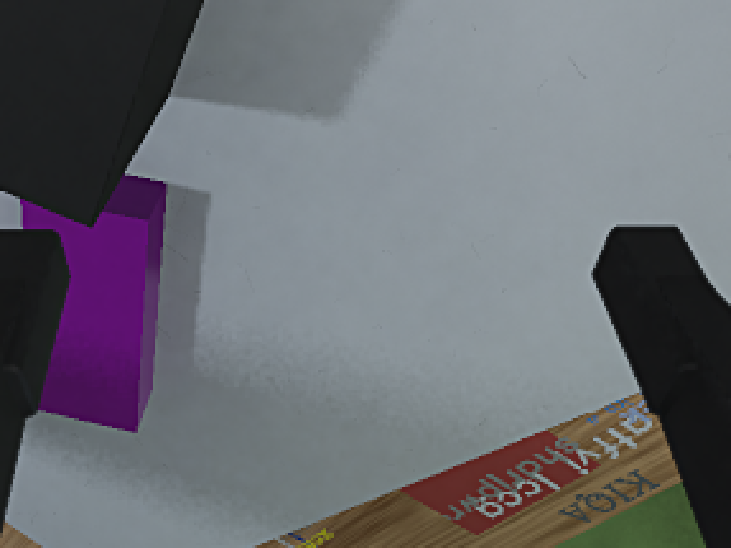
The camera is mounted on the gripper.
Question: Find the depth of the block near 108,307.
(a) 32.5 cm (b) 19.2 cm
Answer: a

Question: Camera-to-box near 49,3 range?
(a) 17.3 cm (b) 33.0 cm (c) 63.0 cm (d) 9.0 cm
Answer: a

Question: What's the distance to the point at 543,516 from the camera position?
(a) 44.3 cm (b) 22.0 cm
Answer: a

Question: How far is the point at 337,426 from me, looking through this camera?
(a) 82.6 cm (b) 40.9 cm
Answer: b

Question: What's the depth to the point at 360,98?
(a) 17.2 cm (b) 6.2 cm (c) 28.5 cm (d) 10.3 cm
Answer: c

